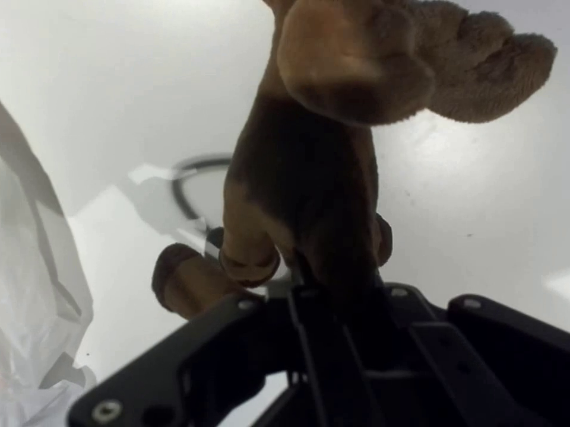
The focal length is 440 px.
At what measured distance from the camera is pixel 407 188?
0.26 meters

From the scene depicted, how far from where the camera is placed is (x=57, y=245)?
25.7 centimetres

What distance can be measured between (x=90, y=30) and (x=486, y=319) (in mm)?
225

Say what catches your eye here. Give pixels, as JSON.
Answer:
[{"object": "moose", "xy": [307, 155]}]

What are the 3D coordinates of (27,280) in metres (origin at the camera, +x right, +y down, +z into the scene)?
(-0.145, 0.038, 0.234)

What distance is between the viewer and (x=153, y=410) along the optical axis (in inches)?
3.26

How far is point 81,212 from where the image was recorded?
0.867 feet

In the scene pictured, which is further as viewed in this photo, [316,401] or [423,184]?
[423,184]

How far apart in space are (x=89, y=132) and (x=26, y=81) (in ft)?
0.14

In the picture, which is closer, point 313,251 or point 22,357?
point 313,251

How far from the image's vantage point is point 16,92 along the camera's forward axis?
236 mm

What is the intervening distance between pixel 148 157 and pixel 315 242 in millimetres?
149

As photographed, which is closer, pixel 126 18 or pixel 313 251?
pixel 313 251

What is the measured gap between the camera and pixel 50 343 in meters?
0.26

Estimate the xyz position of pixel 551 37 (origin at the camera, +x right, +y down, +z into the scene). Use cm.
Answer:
(12.9, -8.6, 22.4)

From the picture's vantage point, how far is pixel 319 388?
0.271 ft

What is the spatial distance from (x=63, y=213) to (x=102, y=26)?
11.5cm

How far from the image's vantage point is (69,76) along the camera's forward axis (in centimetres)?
23.2
